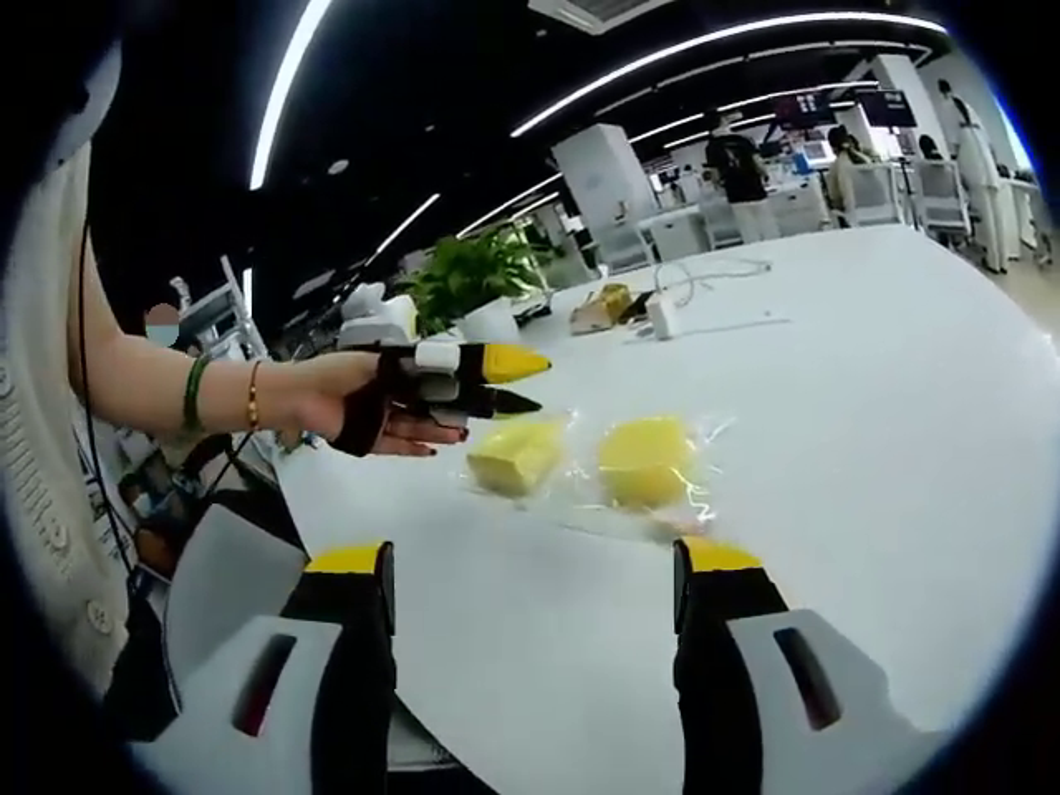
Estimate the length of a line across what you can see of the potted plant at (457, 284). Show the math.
Real size ≈ 34.7 cm
Opposite edges: (409, 284), (539, 284)
Size in pixels = 539 - 409 = 130 px
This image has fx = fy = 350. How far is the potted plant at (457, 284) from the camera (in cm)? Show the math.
Depth = focal length * real size / size in pixels = 350 * 34.7 / 130 = 93.4 cm
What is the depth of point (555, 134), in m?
4.22
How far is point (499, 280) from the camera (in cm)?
80.8
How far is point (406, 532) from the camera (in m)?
0.37
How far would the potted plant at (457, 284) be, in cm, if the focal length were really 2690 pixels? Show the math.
Depth = focal length * real size / size in pixels = 2690 * 34.7 / 130 = 718.0 cm
